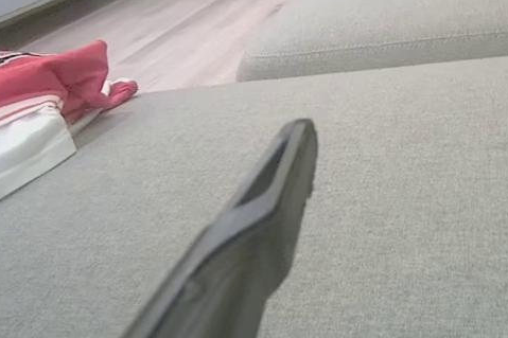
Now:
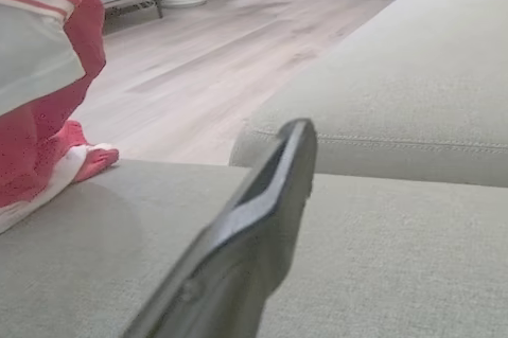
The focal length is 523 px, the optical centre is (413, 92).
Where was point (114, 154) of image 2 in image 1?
[133, 85]
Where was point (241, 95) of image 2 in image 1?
[230, 50]
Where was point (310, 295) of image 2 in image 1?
[327, 139]
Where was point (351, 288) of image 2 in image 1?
[359, 130]
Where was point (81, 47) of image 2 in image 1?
moved
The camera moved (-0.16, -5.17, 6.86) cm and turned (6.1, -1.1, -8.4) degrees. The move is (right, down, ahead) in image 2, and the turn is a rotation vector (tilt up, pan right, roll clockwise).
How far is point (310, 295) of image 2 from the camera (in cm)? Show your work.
In image 1: (327, 139)
Lens distortion: small
Corrected for the turn = (327, 139) rotated by (-6.1, 1.1, 8.4) degrees = (326, 183)
Shift in y = 183 - 295 = -112 px
Pixels from centre = 183 - 92 = 91 px
Depth = (focal length * move down - pixels from centre * move ahead) / shift = (523 * (-5.17) - 91 * 6.86) / (-112) = (-2703.91 - 624.26) / (-112) = -3328.17 / (-112) = 29.7 cm
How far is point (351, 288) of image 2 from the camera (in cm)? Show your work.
In image 1: (359, 130)
Lens distortion: small
Corrected for the turn = (359, 130) rotated by (-6.1, 1.1, 8.4) degrees = (359, 179)
Shift in y = 179 - 288 = -109 px
Pixels from centre = 179 - 92 = 87 px
Depth = (focal length * move down - pixels from centre * move ahead) / shift = (523 * (-5.17) - 87 * 6.86) / (-109) = (-2703.91 - 596.82) / (-109) = -3300.73 / (-109) = 30.3 cm
